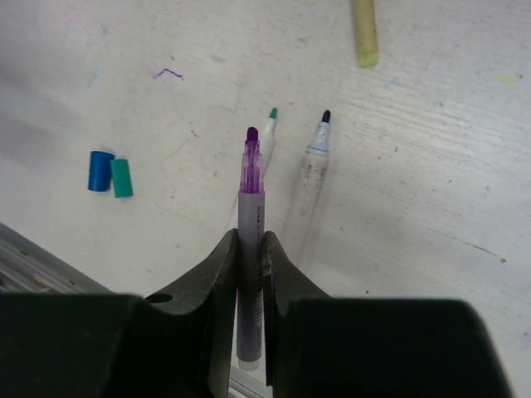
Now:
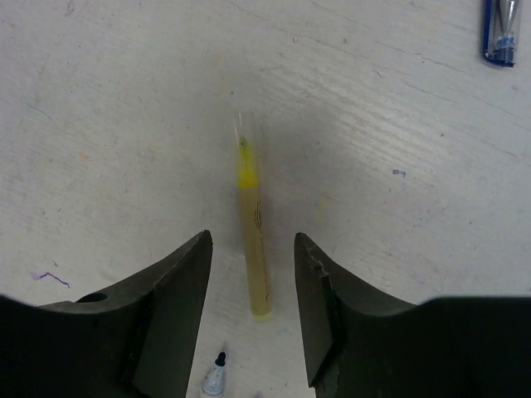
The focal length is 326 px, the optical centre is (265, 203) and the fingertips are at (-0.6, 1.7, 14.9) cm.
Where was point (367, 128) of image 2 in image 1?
out of view
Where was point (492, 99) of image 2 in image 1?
out of view
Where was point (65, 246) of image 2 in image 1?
[181, 37]
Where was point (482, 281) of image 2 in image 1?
out of view
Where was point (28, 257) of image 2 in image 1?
[149, 56]
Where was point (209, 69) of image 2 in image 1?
out of view
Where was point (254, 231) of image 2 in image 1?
out of view
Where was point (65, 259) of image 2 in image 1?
[181, 50]
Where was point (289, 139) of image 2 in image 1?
out of view
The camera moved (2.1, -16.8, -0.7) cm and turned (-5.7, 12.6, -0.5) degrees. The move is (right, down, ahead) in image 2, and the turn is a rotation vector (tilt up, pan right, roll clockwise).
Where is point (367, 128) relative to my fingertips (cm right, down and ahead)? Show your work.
Same point in image 1: out of view, so can't triangulate
Depth: about 16.7 cm
Right of the camera = (x - centre x) * depth / focal length = (367 - 265) * 16.7 / 326 = 5.2 cm
Down from the camera = (y - centre y) * depth / focal length = (128 - 203) * 16.7 / 326 = -3.8 cm
From the fingertips = (right, down, depth) - fingertips = (5.2, -3.8, 16.7) - (-0.6, 1.7, 14.9) = (5.8, -5.5, 1.8) cm
Between the fingers? no
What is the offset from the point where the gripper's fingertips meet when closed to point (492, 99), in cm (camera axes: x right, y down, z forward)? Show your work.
Same point in image 1: out of view, so can't triangulate
Depth: about 15.6 cm
Right of the camera: about 11.0 cm
Down from the camera: about -5.1 cm
From the fingertips = (right, down, depth) - fingertips = (11.0, -5.1, 15.6) - (-0.6, 1.7, 14.9) = (11.6, -6.8, 0.7) cm
Between the fingers? no
